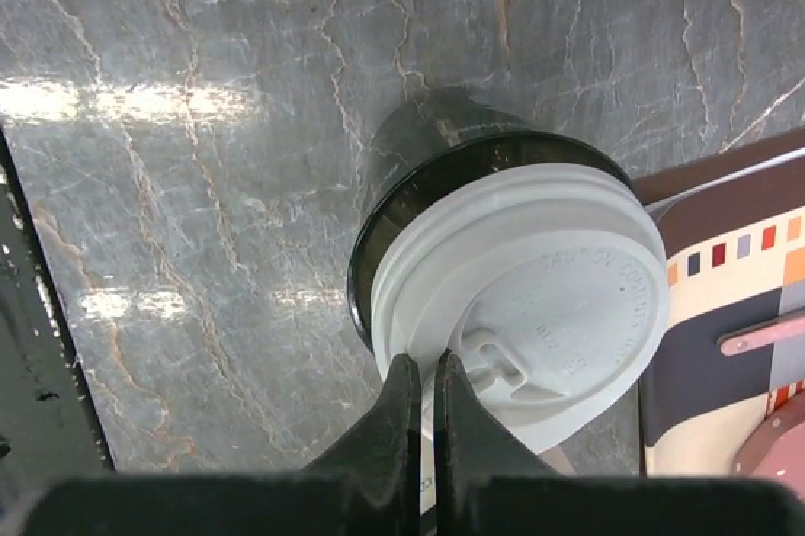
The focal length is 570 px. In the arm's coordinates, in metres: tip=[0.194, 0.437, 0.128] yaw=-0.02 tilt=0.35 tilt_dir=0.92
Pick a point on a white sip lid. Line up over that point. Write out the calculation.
White sip lid: pixel (520, 317)
Where the gripper would land: (374, 190)
Offset right in the image ~ 0.024 m
Offset up in the image ~ 0.011 m (measured in the arm's xy plane; from this camera angle, the point appears below the landing spot)
Image right, in the arm's axes = (cos(yaw), sin(yaw)) = (cos(-0.02), sin(-0.02)) = (1.000, -0.020)
Image up, in the arm's axes = (-sin(yaw), cos(yaw)) = (0.020, 1.000)
Move = offset right * image right + offset up * image up = 0.024 * (1.000, -0.020) + 0.011 * (0.020, 1.000) = (0.024, 0.011) m
Target = tip + move = (0.194, 0.437) + (0.024, 0.011) = (0.218, 0.448) m
Length of the move = sqrt(0.024**2 + 0.011**2) = 0.026 m
Lined up before the move (within 0.02 m)? 0.026 >= 0.02, so no
